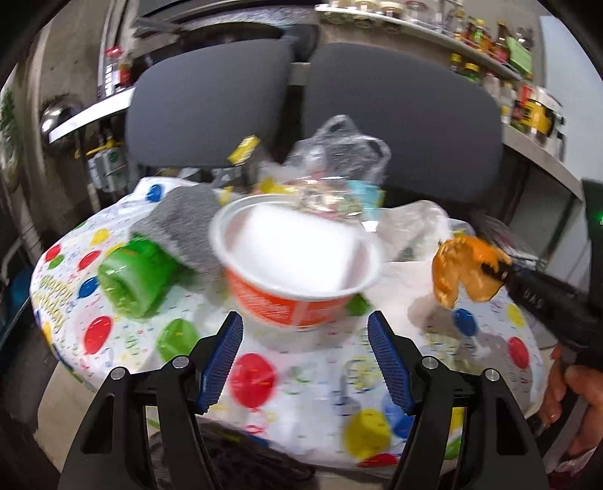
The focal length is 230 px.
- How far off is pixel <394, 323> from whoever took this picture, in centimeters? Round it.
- Roughly 23 centimeters
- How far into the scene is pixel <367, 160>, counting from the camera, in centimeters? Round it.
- Roughly 33 centimeters
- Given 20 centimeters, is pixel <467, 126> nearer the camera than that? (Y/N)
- N
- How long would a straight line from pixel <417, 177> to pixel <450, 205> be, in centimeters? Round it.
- Roughly 11 centimeters
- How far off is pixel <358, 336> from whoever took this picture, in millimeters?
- Roughly 209 millimeters
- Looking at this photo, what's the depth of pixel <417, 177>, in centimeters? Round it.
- Roughly 37 centimeters
